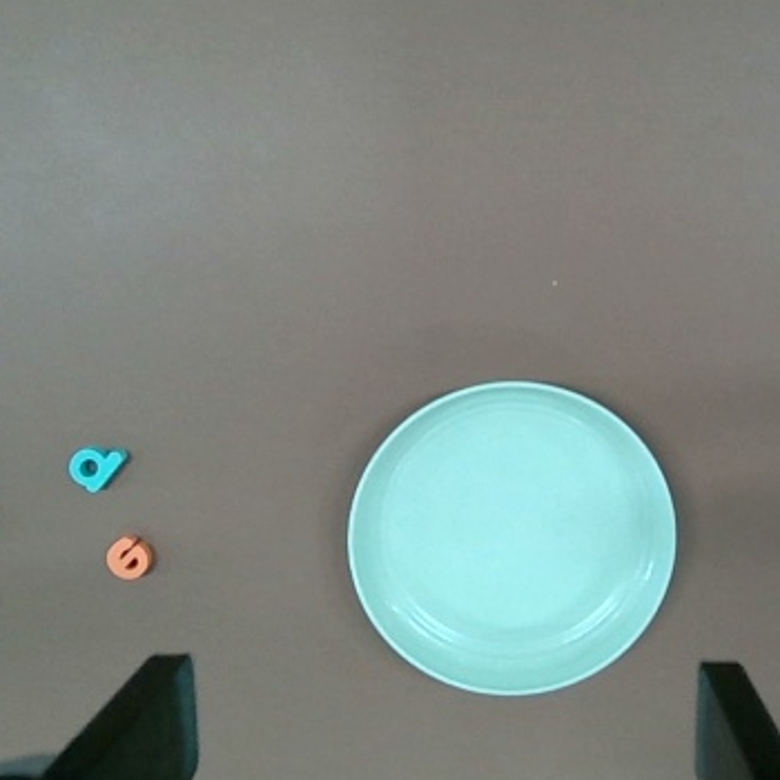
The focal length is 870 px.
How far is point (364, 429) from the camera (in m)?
0.533
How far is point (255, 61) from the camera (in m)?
0.496
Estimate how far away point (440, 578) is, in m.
0.544
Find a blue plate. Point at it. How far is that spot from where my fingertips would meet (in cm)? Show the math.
Where the fingertips would meet: pixel (454, 680), depth ≈ 16.4 cm
Blue plate: pixel (513, 513), depth ≈ 53.9 cm
Forward = object depth − fingertip depth = 53.9 − 16.4 = 37.5 cm
Right of the fingertips ≈ 1.2 cm
Down from the fingertips ≈ 3.2 cm
Distance = √(forward² + right² + down²) = √(37.5² + 1.2² + 3.2²) = 37.7 cm
